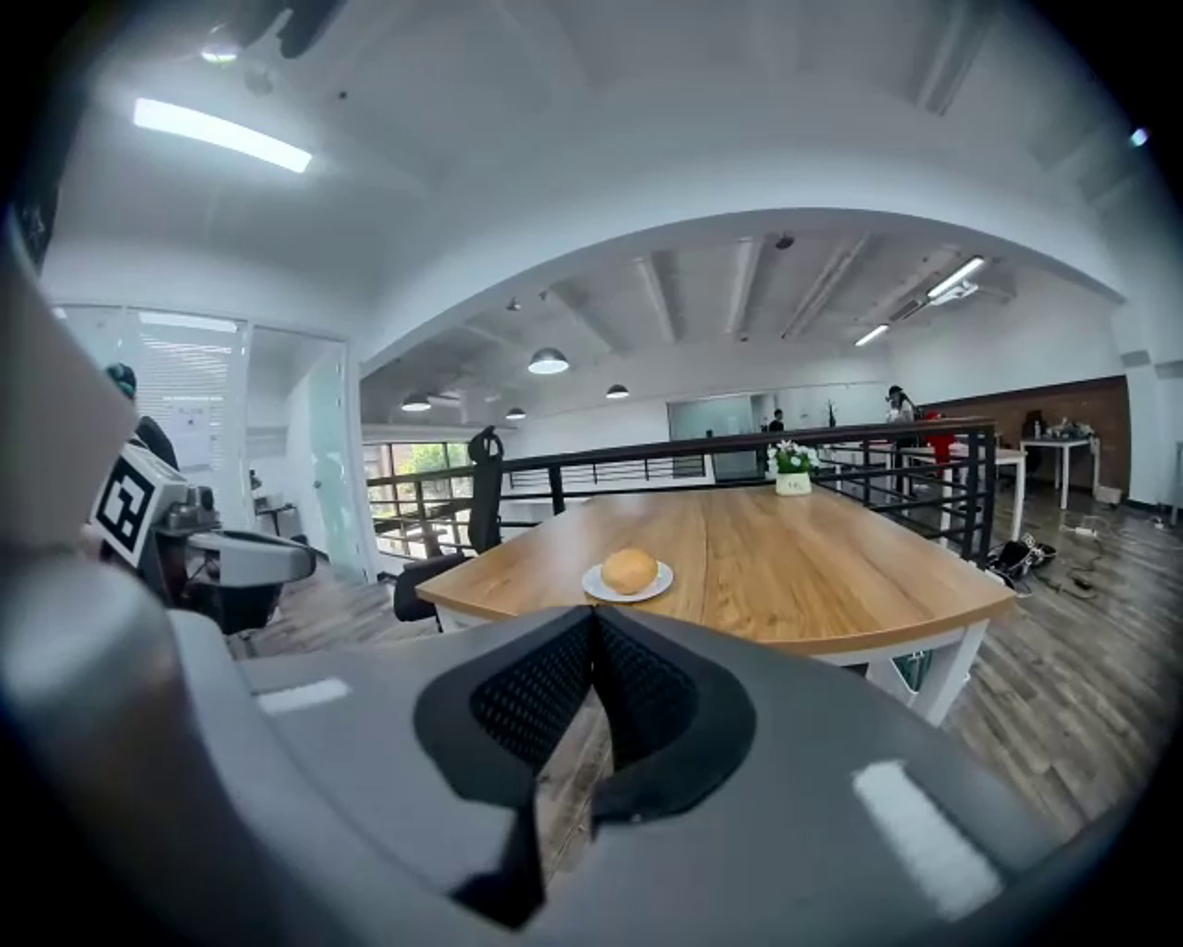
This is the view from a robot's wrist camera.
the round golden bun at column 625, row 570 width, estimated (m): 0.07
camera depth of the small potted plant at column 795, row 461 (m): 0.82
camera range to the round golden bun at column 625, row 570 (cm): 40
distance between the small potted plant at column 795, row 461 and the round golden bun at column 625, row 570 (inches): 31
